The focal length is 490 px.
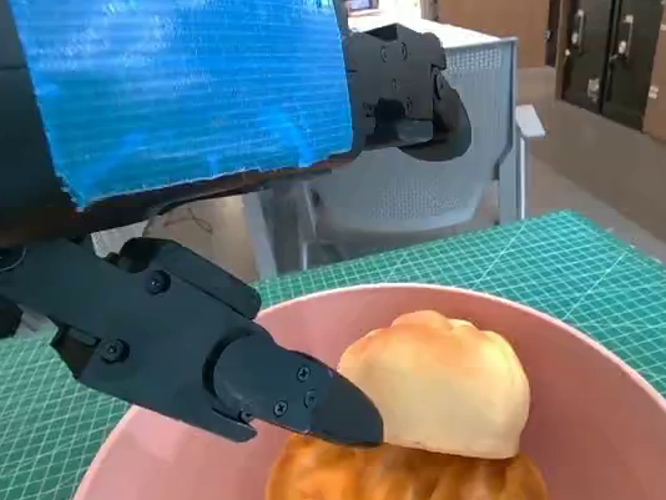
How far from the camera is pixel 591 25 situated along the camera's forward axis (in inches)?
105.60

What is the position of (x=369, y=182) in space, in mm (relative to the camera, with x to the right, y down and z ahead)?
(77, -140, 1020)

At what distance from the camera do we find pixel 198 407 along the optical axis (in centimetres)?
10.3

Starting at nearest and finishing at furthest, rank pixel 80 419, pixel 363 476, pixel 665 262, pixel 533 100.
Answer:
pixel 363 476, pixel 80 419, pixel 665 262, pixel 533 100

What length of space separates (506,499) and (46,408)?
1.008 feet

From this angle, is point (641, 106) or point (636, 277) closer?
point (636, 277)

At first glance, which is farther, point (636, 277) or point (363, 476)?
point (636, 277)

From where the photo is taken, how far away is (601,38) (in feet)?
8.607

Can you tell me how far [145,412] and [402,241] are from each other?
36.31 inches

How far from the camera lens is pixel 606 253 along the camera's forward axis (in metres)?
0.405

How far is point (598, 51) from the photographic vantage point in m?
2.664

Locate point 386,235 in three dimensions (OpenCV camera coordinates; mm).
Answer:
(117, -33, 1075)

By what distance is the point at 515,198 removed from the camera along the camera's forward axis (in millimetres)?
1023

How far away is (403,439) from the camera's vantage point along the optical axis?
0.165 metres

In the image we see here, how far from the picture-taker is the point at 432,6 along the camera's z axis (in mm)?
3541

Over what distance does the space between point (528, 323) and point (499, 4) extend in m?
3.596

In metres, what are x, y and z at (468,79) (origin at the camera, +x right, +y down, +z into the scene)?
(0.241, -0.304, 0.864)

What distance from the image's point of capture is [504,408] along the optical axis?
0.166m

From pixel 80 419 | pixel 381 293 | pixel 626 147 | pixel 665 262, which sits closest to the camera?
pixel 381 293

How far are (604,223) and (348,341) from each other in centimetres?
184.5

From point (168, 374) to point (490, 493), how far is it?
131 millimetres

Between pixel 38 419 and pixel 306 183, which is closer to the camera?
pixel 38 419

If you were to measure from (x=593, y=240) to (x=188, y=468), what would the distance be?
37.9 cm
